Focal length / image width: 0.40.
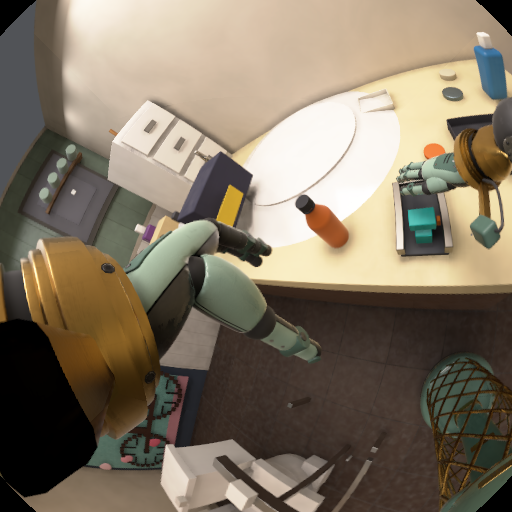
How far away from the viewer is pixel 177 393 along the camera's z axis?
1573mm

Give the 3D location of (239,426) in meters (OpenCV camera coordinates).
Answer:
(-0.145, 1.500, 1.344)

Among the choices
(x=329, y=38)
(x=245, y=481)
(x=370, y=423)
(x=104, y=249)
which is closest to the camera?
(x=329, y=38)

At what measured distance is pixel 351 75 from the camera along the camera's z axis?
1.555 feet

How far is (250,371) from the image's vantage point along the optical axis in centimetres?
153.7

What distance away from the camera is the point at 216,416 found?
1571 millimetres

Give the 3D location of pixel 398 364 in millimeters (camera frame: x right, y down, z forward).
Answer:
(778, 593, 807)

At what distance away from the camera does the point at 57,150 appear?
38.35 inches

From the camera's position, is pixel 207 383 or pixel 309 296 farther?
pixel 207 383

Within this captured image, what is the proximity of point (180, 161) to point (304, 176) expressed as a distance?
2.148ft

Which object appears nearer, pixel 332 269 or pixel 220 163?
pixel 332 269

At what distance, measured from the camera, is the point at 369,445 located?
66.5 centimetres

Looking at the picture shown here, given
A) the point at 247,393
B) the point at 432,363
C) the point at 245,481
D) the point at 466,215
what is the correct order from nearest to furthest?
the point at 466,215 → the point at 245,481 → the point at 432,363 → the point at 247,393

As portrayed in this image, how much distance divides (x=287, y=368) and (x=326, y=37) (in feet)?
5.946

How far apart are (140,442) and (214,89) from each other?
290.2 centimetres

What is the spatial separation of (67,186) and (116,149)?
0.940 m

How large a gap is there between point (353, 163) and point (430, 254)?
0.281m

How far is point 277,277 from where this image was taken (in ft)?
1.613

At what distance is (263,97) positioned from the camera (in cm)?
69.0

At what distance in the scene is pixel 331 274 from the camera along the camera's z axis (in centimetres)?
38.6

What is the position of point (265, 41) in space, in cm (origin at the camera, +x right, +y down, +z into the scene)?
(3.3, -75.6, 42.8)

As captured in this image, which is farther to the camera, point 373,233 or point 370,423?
point 370,423

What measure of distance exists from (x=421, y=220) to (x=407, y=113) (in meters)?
0.378
